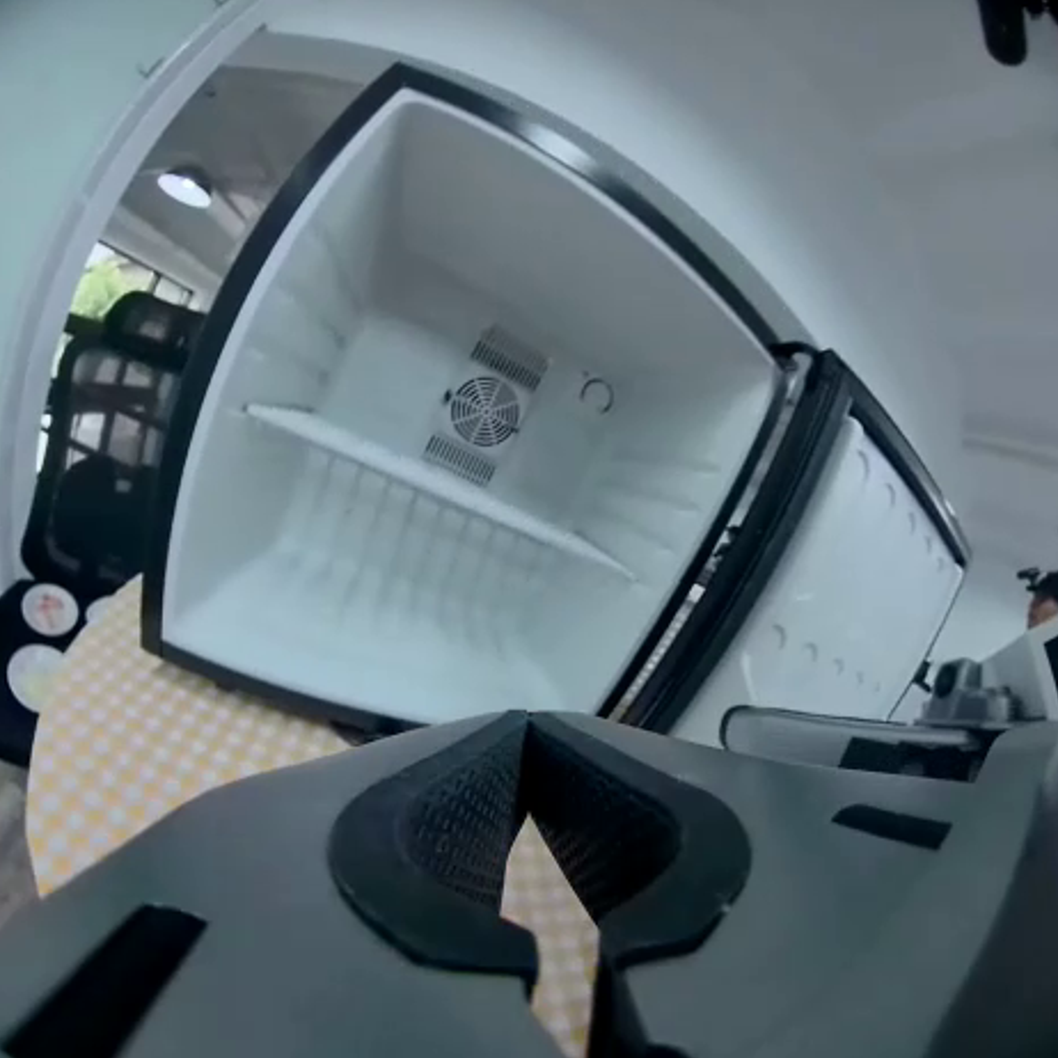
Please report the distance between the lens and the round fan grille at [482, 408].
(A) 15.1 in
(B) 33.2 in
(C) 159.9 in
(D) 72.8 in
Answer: (A) 15.1 in
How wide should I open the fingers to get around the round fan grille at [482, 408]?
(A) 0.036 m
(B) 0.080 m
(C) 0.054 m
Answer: (B) 0.080 m
